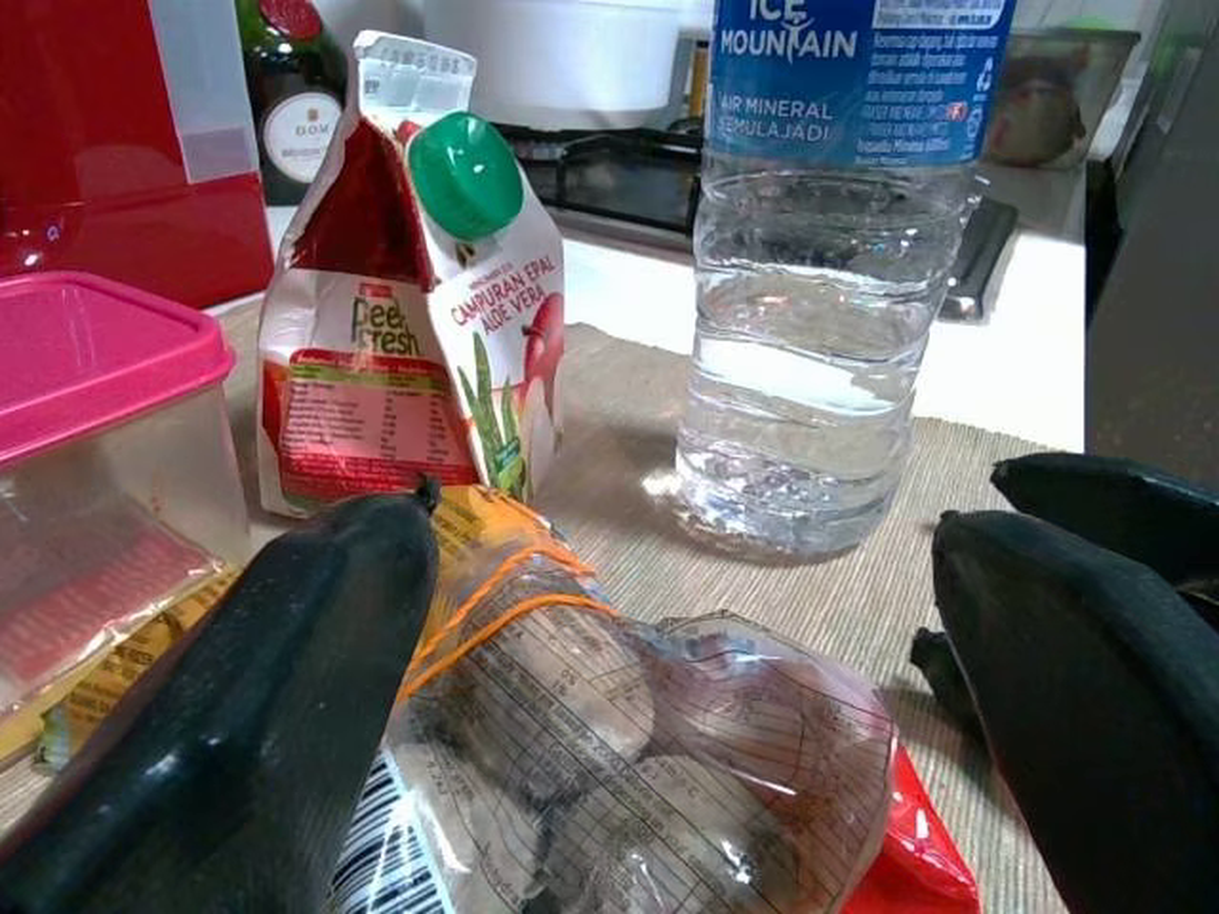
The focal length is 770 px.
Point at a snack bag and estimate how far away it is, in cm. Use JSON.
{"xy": [412, 328], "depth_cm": 17.7}
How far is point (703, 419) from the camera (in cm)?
20.1
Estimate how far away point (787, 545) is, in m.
0.197
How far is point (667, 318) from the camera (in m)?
0.352
